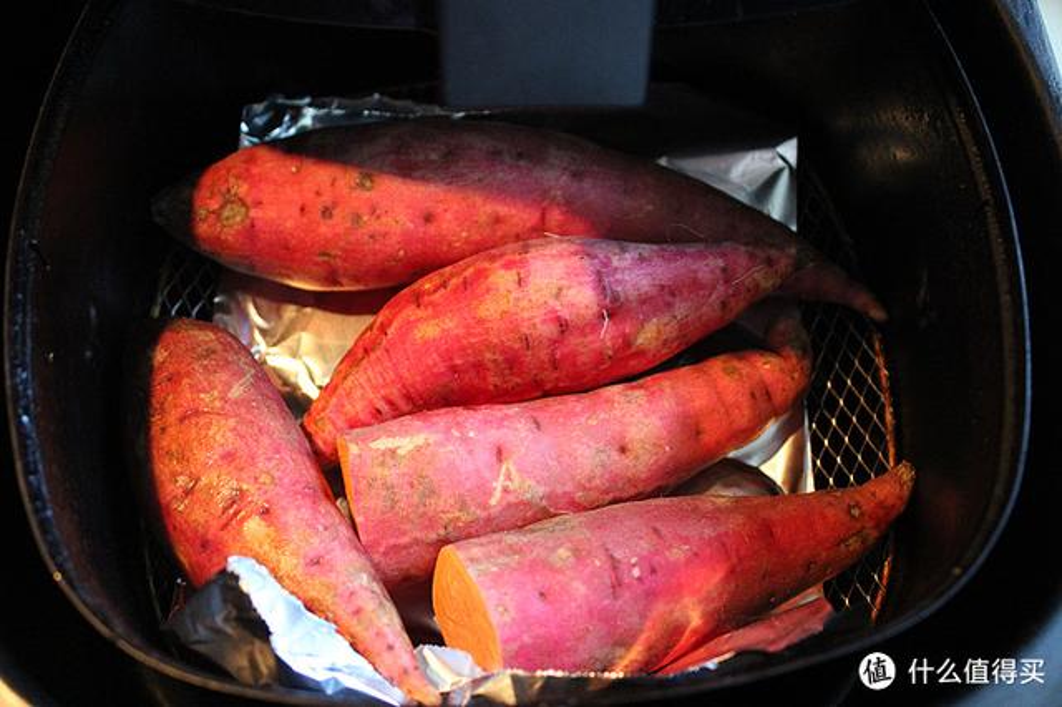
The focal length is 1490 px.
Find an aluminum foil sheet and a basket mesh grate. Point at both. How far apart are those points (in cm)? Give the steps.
Aluminum foil sheet: pixel (339, 319), depth ≈ 40.3 cm
Basket mesh grate: pixel (830, 390), depth ≈ 39.9 cm
Gap in the image plane ≈ 13.4 cm
Depth gap = 40.3 − 39.9 = 0.4 cm
Total distance = √(gap in the image plane² + depth gap²) = √(13.4² + 0.4²) = 13.4 cm
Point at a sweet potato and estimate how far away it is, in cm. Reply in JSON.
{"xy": [448, 204], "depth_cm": 37.5}
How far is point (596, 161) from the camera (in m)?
0.386
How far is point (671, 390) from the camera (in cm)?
36.7
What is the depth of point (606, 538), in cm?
34.1
